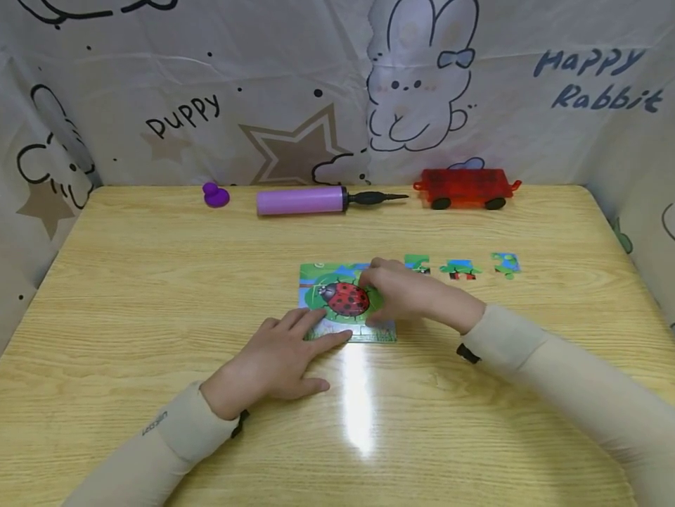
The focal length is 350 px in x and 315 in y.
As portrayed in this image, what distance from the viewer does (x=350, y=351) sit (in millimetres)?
505

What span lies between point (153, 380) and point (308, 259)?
308 mm

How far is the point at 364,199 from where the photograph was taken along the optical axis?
26.08 inches

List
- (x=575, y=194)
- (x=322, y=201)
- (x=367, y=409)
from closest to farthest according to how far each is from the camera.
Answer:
(x=367, y=409), (x=322, y=201), (x=575, y=194)

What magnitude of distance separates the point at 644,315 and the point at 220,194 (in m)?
0.740

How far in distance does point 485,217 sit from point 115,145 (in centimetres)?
70.7

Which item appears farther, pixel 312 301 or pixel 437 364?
pixel 312 301

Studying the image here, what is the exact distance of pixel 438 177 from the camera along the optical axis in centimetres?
66.8

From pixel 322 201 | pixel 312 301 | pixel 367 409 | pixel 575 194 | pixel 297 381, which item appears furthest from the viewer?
pixel 575 194

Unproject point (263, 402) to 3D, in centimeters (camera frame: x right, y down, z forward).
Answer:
(-10.1, 22.5, 46.4)

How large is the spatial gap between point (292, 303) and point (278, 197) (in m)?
0.215

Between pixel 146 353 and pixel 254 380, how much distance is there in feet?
0.766

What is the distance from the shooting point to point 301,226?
2.122 feet

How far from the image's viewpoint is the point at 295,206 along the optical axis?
2.063ft

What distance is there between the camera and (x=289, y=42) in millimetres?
470

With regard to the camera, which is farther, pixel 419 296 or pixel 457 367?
pixel 457 367

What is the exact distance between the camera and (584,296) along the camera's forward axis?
22.65 inches

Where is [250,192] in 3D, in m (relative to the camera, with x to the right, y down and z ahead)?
(-0.179, -0.140, 0.703)

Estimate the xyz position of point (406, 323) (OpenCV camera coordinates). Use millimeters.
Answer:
(105, 119, 535)

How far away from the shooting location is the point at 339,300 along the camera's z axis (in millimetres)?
552

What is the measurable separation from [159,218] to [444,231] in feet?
1.753

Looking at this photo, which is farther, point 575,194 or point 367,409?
point 575,194

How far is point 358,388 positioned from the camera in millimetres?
476
